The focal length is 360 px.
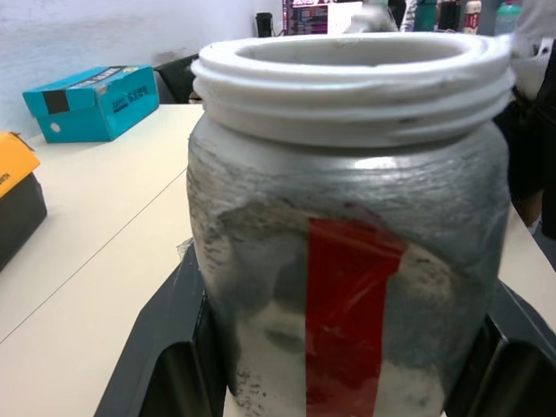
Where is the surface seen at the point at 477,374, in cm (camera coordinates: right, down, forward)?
(3.5, 2.9, 6.2)

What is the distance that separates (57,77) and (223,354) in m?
0.84

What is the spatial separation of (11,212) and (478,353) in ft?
1.27

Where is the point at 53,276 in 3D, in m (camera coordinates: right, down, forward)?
(-0.200, 0.061, 0.312)

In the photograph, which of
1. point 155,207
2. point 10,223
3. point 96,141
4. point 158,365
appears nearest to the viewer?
point 158,365

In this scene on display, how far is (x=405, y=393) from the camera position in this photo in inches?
2.38

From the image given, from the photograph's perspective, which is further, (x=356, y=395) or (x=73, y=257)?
(x=73, y=257)

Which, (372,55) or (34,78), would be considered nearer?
(372,55)

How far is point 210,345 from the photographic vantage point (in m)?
0.06

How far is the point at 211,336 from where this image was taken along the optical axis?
0.07 metres

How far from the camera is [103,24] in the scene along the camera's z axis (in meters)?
0.80

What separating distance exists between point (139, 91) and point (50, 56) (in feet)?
0.63

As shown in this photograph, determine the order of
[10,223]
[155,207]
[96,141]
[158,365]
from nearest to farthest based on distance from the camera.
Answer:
[158,365] → [10,223] → [155,207] → [96,141]

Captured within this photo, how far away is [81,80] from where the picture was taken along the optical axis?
66.5 cm

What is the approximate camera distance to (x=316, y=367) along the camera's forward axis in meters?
0.06

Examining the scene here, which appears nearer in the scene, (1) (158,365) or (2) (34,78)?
(1) (158,365)

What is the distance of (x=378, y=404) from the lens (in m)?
0.06

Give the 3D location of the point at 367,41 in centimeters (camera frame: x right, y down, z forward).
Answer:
(1.8, -3.3, 6.9)

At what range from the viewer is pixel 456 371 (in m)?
0.06

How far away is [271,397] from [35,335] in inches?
10.47

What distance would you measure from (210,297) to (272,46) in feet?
0.16

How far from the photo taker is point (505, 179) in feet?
0.20

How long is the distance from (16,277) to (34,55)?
21.51 inches
